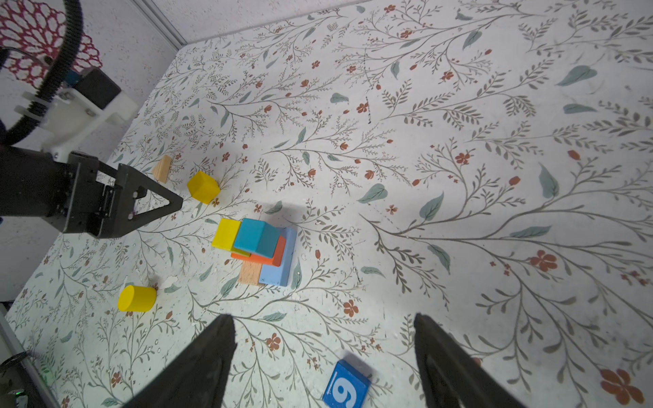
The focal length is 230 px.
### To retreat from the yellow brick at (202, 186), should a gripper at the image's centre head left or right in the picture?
Right.

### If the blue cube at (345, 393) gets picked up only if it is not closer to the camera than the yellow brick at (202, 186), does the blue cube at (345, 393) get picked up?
No.

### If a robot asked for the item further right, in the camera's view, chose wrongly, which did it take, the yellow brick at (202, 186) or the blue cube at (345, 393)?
The yellow brick.

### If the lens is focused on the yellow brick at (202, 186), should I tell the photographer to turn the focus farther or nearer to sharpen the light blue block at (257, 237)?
Nearer.

